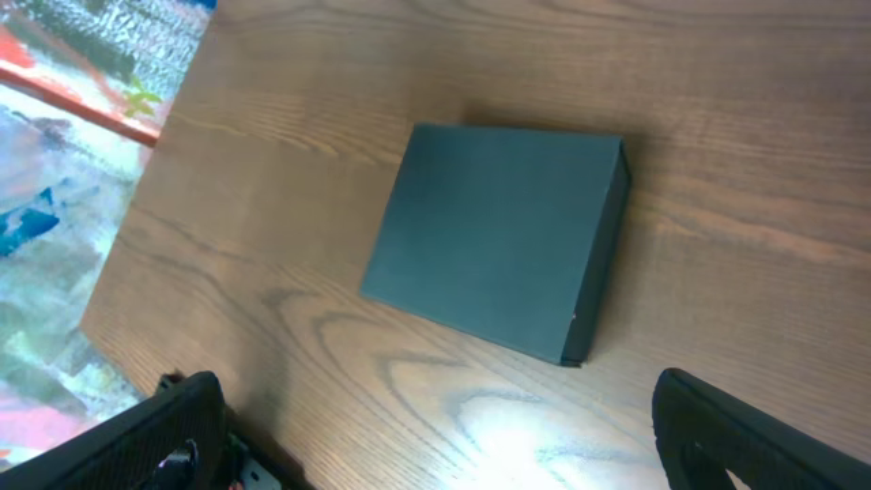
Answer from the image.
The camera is 421 mm above the work surface.
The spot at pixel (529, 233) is 85 mm above the work surface.
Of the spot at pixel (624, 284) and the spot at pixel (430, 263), the spot at pixel (624, 284) is lower.
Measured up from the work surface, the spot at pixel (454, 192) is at 85 mm.
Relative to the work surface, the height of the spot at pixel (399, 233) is 84 mm.
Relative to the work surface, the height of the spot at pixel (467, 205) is 85 mm.
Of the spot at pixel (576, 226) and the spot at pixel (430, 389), the spot at pixel (430, 389) is lower.
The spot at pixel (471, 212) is 85 mm above the work surface.
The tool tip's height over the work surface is 333 mm.
